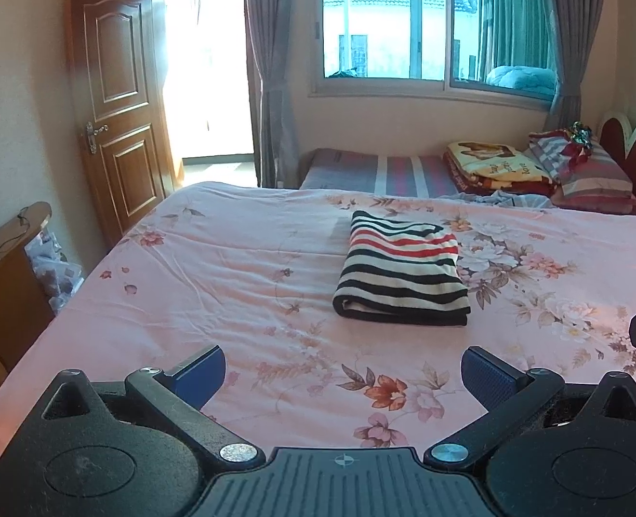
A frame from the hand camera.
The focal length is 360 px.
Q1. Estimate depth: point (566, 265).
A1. 0.65 m.

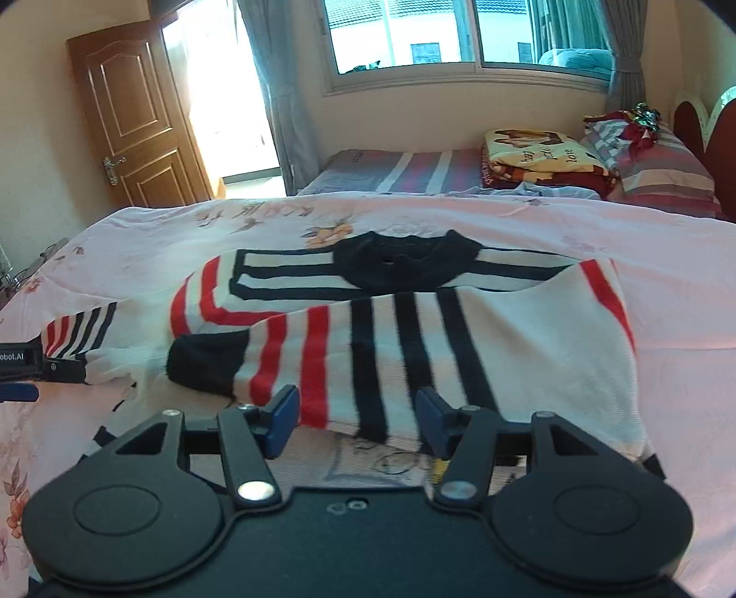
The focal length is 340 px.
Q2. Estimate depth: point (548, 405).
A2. 0.19 m.

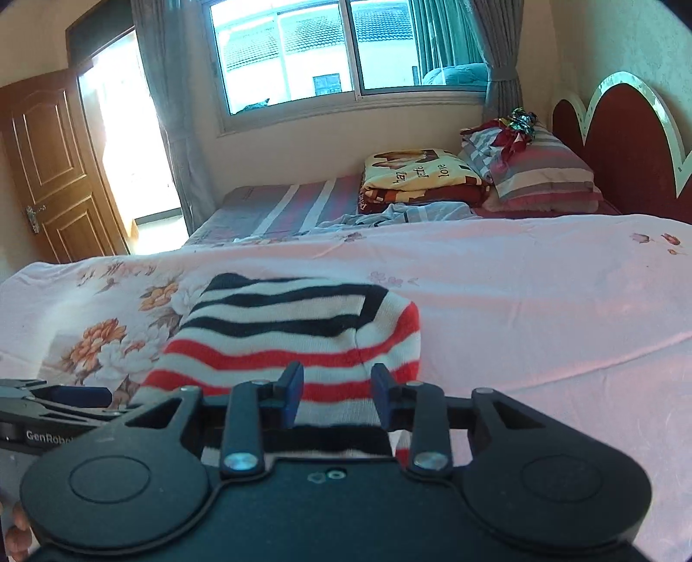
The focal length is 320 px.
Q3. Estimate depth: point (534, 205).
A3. 1.03 m.

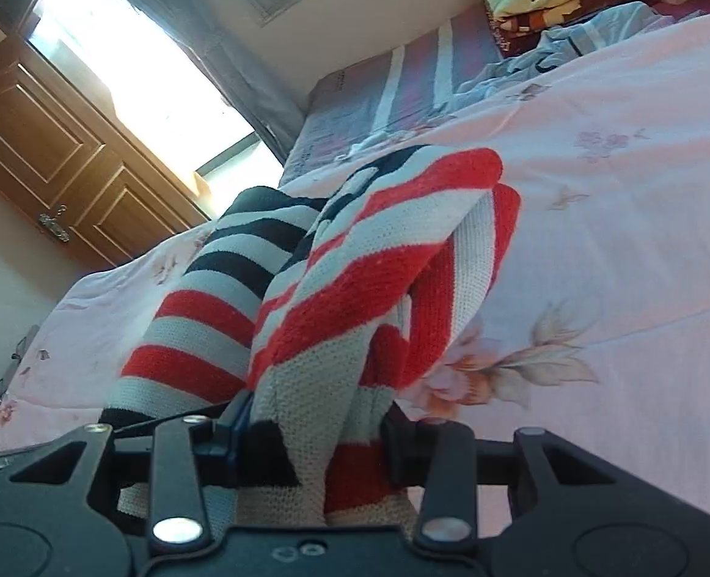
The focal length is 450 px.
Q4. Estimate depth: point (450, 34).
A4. 1.41 m.

